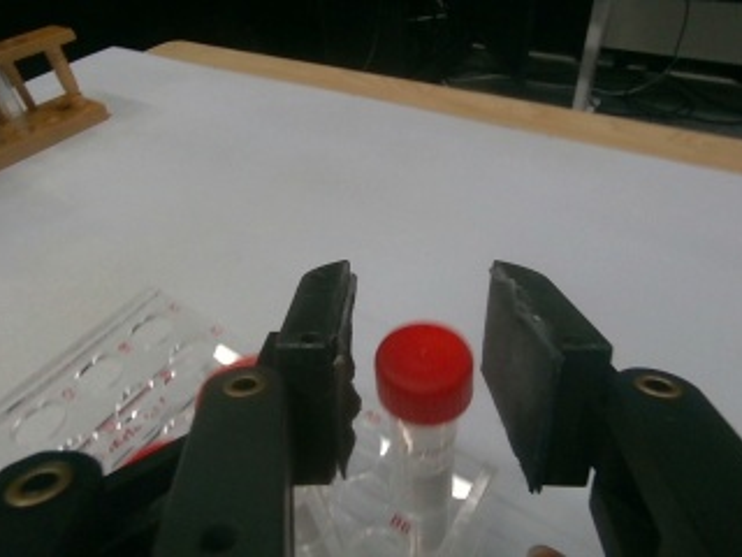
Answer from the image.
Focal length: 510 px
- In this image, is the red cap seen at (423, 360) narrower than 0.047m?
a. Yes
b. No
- a. Yes
